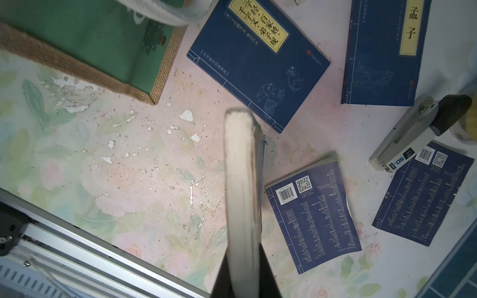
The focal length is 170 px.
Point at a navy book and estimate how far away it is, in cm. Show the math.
Pixel: (250, 49)
Edges: (211, 14), (307, 94)
Apparent size = √((307 - 211)² + (94 - 14)²) = 125 px
Physical size ≈ 18.9 cm
Distance from the camera = focal length × physical size / apparent size = 170 × 18.9 / 125 = 25.7 cm
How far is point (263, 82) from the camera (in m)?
0.27
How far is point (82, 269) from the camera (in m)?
0.30
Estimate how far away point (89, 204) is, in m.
0.28
